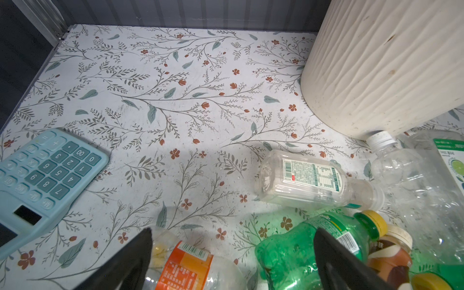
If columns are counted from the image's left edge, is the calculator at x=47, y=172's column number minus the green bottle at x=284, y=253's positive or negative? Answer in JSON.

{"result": "negative"}

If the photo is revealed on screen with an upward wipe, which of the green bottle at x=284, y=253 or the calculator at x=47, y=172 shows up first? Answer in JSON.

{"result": "the green bottle"}

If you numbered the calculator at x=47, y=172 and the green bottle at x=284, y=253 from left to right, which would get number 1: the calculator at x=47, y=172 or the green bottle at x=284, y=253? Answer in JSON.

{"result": "the calculator"}

